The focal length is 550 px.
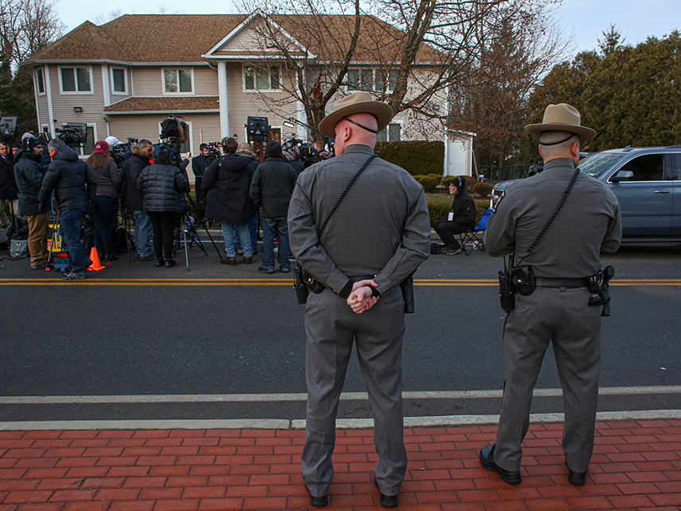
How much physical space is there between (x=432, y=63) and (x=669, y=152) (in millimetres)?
7851

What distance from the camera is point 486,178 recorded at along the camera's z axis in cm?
4362

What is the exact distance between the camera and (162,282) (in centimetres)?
792

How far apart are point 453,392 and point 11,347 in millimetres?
4168

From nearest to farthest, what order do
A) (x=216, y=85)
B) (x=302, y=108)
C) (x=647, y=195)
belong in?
(x=647, y=195) → (x=302, y=108) → (x=216, y=85)

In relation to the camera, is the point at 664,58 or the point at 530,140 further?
the point at 530,140

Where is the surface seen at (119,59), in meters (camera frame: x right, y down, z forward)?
(-11.40, -10.10, 28.32)

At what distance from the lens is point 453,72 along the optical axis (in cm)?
1541

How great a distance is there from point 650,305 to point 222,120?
949 inches

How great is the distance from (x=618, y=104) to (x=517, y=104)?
12529mm

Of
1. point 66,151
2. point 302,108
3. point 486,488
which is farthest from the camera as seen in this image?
point 302,108

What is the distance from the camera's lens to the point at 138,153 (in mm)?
9365

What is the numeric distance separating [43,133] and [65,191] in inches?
102

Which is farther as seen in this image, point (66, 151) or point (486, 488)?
point (66, 151)

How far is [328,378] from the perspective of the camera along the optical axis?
2734mm

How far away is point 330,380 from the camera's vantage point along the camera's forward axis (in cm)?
273

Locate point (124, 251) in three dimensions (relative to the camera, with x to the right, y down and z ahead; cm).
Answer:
(-404, -7, 1027)

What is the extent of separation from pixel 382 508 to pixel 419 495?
229mm

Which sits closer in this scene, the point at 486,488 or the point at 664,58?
the point at 486,488

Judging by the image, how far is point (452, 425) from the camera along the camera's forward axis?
3.67m

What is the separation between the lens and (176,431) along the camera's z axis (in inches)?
138

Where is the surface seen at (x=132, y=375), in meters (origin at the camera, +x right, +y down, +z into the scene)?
(-1.75, 1.01, 4.62)

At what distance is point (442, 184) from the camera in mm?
26916
